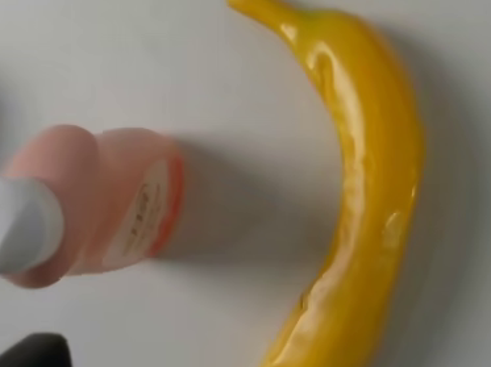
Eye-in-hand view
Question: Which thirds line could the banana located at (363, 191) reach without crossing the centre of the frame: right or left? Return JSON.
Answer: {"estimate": "right"}

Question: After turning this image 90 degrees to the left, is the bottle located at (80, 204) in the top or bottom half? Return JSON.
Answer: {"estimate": "bottom"}

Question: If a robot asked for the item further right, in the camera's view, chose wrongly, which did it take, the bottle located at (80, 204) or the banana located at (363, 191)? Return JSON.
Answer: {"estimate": "the bottle"}

